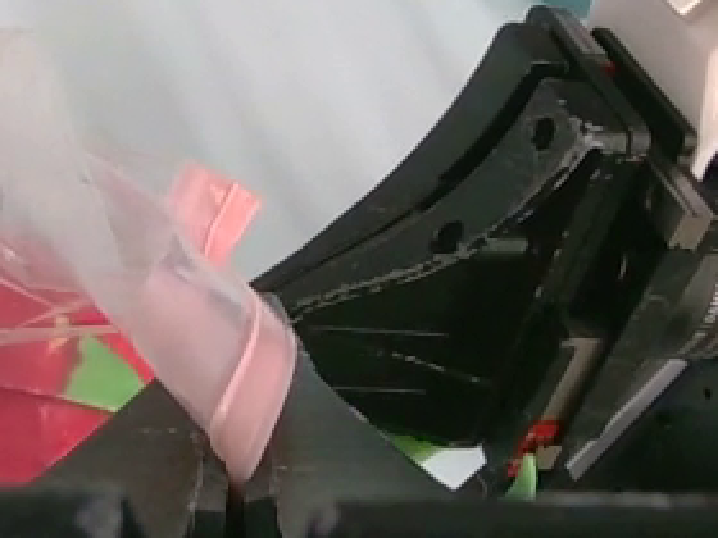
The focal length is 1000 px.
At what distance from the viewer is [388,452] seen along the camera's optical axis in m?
0.09

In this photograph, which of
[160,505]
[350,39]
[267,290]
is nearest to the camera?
[160,505]

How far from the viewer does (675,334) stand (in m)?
0.25

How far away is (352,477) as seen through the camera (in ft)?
0.28

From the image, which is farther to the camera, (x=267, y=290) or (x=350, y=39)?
(x=350, y=39)

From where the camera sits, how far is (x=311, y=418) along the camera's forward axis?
9.9 cm

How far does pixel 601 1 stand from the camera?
248mm

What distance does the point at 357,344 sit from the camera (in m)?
0.26

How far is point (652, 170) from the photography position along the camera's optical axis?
22.4 centimetres

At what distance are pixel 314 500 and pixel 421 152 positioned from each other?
189 mm

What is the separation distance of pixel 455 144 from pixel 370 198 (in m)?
0.03

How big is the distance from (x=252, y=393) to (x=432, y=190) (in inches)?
6.02

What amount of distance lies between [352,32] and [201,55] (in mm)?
96

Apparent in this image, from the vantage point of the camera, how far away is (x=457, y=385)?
258mm

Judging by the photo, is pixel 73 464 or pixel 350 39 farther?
pixel 350 39

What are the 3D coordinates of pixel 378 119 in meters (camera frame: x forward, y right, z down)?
(0.522, 0.009, -0.078)

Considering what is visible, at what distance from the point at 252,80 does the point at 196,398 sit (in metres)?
0.39

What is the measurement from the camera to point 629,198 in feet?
0.76

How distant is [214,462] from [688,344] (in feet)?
0.64

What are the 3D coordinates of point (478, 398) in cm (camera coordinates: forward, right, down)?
(25.8, 2.9, 3.2)

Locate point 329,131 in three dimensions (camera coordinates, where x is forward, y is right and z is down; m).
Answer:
(0.501, -0.015, -0.069)

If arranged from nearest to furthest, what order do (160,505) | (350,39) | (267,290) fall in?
(160,505) → (267,290) → (350,39)
